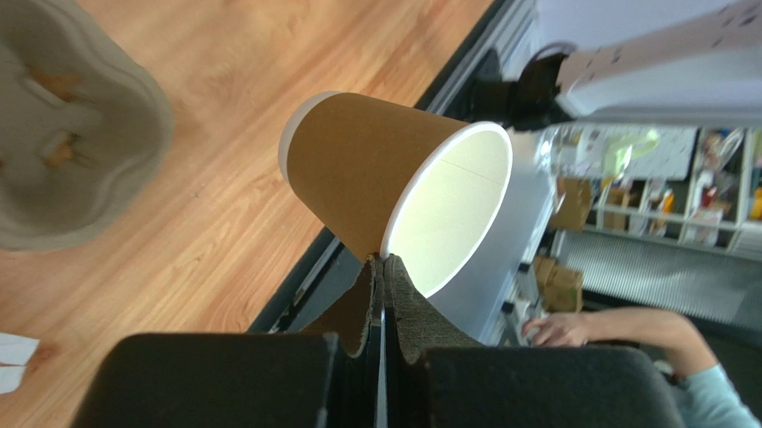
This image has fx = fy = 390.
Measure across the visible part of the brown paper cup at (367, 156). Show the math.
Actual size ≈ 11.3 cm
Edges: (293, 115), (489, 226)
Size in pixels = √((489 - 293)² + (226 - 115)²) = 225 px
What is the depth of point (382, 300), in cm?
9.9
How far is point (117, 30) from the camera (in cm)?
22.5
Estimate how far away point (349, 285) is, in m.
0.431
